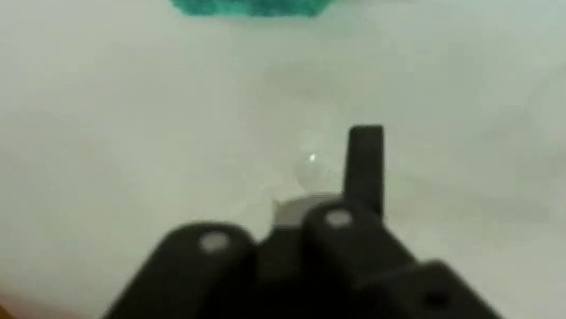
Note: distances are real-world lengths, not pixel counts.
Query: Give me the direct distance from the point at (x=480, y=57) to the point at (x=24, y=152). A rough figure will do. Tell me briefly.
Result: About 48 centimeters, straight-line.
Query: How long would a straight line from the point at (x=307, y=178) to the point at (x=193, y=93) be? A rough figure will do. Tell me briefly.
Result: About 7 centimeters.
Query: What's the camera depth reading for the point at (x=307, y=178)? A rough figure will do. Tell me briefly.
Result: 40 centimeters or so.
Query: Find the distance between the point at (x=405, y=260) and the camera. A rough figure will do. Tell me briefly.
Result: Maybe 11 centimeters.
Query: Where along the depth axis is the point at (x=480, y=57), counting from the camera? A rough figure will do. Answer in a sentence.
Result: Its depth is about 26 centimeters.
Query: Looking at this photo, what's the depth of the point at (x=193, y=93)? A rough figure will do. Tell me briefly.
Result: Close to 41 centimeters.
